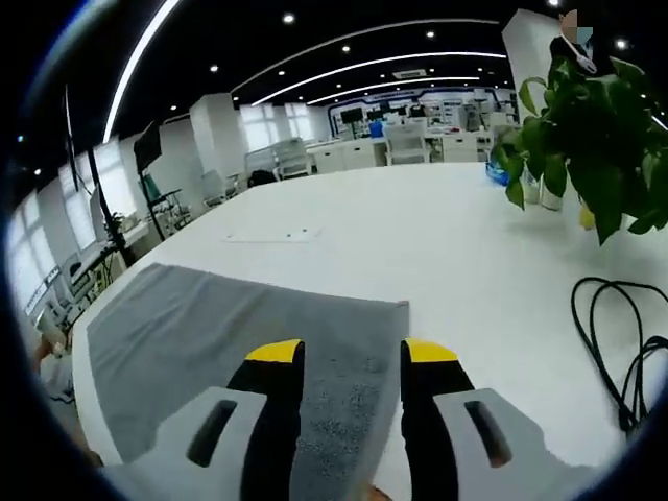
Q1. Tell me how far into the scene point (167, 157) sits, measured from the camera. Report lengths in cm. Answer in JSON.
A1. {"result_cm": 334.2}

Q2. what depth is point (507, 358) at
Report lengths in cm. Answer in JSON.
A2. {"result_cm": 13.0}

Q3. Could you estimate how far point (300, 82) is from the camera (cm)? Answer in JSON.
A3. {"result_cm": 441.0}

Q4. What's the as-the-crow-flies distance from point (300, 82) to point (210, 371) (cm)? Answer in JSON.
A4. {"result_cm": 602.5}

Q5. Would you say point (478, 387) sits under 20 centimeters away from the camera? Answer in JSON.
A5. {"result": true}

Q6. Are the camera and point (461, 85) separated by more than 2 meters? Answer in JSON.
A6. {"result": true}

